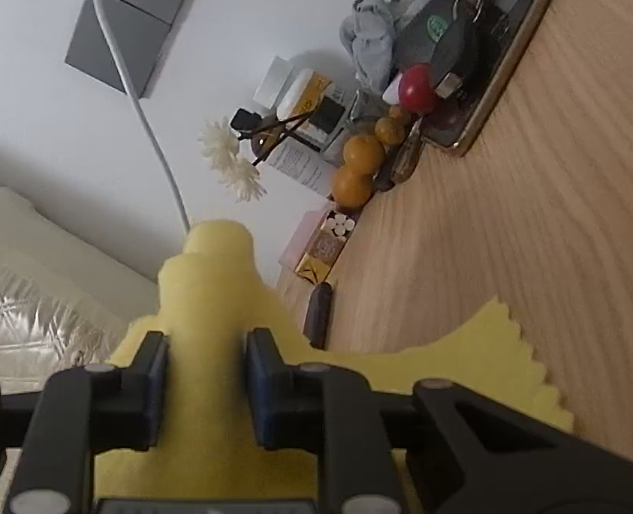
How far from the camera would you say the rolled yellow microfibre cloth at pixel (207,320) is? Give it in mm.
134 mm
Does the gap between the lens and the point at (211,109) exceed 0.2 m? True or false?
true
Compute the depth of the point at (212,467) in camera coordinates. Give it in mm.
108 mm
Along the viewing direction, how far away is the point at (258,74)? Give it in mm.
459 mm
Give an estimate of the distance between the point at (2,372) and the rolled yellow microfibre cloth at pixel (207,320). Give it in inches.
21 in
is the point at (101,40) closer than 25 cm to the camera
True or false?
false
